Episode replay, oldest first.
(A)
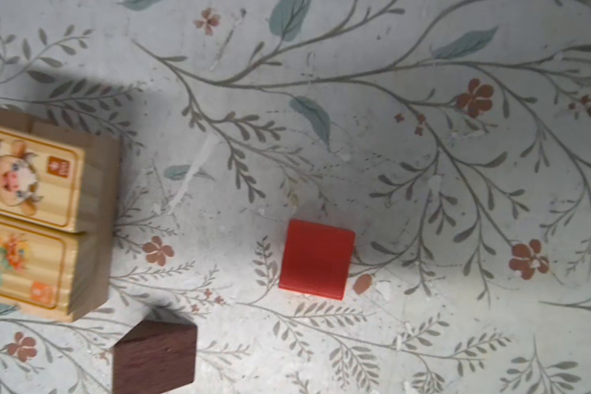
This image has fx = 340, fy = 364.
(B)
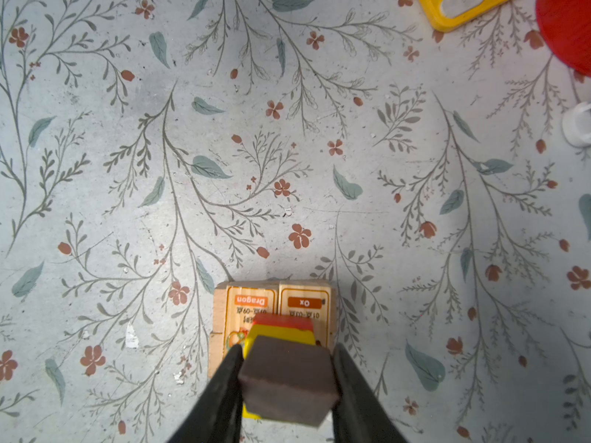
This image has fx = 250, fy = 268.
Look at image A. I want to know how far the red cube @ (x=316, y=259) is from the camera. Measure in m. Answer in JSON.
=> {"value_m": 0.154}
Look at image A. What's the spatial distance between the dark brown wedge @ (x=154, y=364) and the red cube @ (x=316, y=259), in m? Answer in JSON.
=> {"value_m": 0.088}
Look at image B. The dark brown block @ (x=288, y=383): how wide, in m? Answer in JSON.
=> {"value_m": 0.030}
